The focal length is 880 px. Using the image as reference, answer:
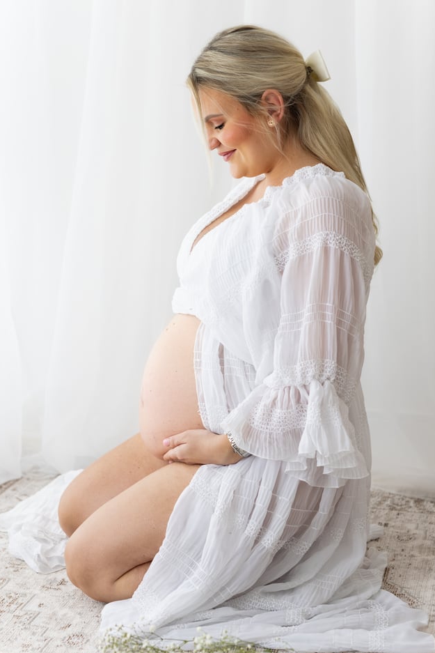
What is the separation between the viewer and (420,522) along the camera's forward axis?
2374mm

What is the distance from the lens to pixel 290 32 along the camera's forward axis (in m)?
2.60

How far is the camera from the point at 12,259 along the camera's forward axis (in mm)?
2969

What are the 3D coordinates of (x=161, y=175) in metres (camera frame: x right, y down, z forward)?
(-0.17, -0.47, 2.72)

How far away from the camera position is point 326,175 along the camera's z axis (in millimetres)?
1796

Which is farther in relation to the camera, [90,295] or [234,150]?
[90,295]

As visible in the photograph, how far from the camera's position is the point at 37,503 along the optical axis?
2393mm

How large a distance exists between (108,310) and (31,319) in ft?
1.12

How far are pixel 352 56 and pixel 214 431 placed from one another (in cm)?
135

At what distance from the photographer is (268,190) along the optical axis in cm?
183

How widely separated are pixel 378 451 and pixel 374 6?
1.33 meters

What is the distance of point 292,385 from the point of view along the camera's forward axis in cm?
170

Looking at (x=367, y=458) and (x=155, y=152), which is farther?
(x=155, y=152)

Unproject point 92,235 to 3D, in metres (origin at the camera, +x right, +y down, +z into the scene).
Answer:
(-0.40, -0.29, 2.76)

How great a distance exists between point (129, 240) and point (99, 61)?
0.55 meters

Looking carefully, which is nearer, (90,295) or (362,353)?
(362,353)

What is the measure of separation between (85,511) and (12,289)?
1.12 metres

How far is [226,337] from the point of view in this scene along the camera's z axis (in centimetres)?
182

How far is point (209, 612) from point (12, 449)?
1.18 meters

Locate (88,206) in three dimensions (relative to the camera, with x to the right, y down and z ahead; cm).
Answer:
(-40, -38, 275)

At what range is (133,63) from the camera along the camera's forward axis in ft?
8.88
